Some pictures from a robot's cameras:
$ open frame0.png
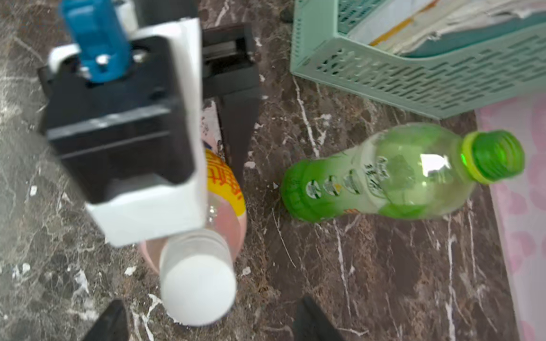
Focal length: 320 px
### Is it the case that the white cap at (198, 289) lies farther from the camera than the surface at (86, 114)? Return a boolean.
true

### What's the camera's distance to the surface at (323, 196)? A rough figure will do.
33 centimetres

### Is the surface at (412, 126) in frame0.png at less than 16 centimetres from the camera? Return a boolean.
false

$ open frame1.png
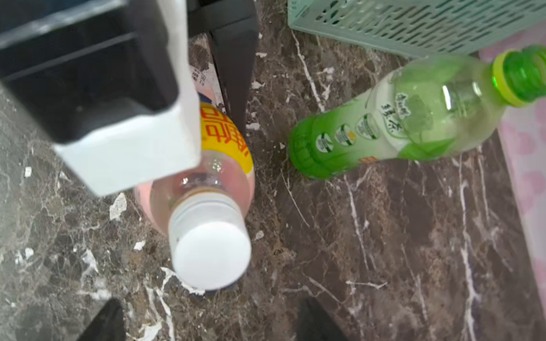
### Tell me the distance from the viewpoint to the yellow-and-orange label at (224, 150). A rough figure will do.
15 centimetres

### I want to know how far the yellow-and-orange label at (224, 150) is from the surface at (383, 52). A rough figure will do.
39 centimetres

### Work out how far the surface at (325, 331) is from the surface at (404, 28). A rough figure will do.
42 centimetres

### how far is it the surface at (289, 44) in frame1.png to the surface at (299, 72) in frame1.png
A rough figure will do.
4 centimetres

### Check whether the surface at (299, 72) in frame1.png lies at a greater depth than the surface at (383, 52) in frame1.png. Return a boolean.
false

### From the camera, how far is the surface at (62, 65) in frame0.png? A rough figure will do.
7 centimetres

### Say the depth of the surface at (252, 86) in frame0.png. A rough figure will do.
15 centimetres

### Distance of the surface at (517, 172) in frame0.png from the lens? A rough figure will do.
22 centimetres

